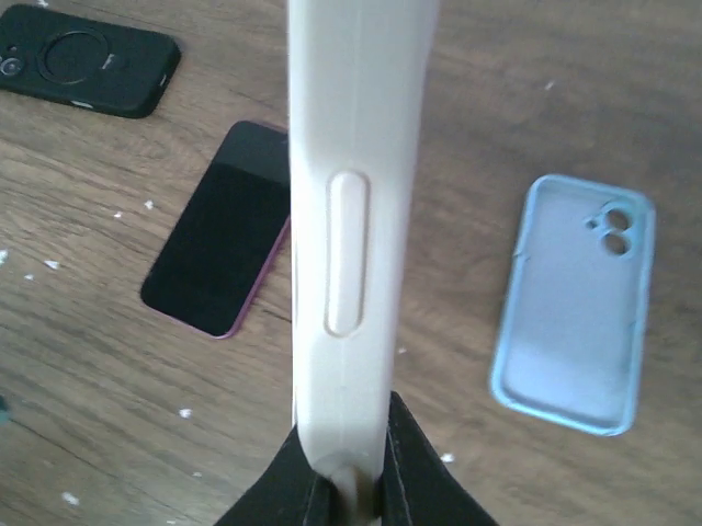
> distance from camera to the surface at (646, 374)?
24.9 cm
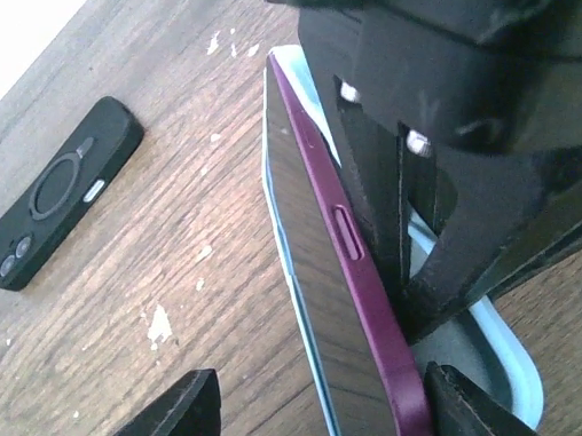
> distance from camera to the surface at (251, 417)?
17.8 cm
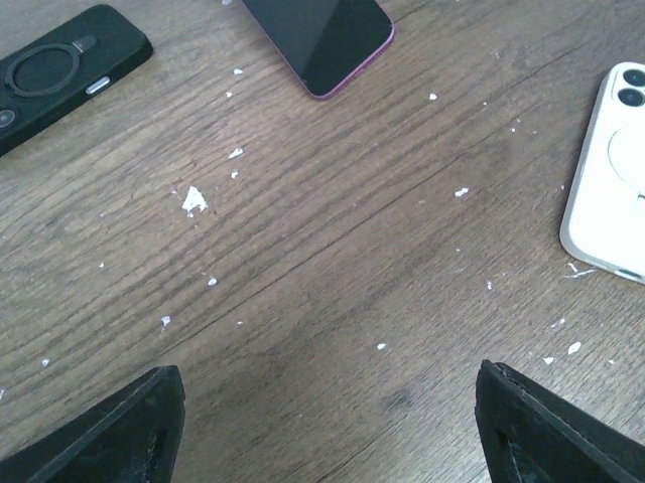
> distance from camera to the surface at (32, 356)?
21.7 cm
